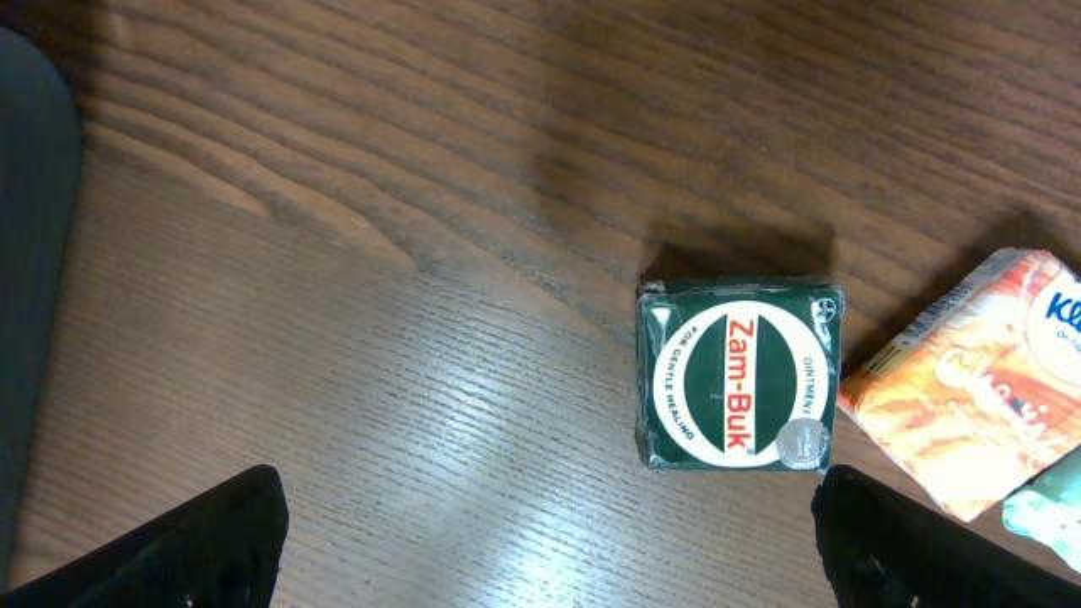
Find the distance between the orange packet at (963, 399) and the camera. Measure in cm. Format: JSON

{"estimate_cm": 16.6}

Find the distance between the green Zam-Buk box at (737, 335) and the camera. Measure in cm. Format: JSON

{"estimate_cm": 17.2}

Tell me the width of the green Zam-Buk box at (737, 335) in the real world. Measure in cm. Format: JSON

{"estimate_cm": 6.1}

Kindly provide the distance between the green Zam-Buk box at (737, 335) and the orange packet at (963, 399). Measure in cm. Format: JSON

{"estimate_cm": 7.1}

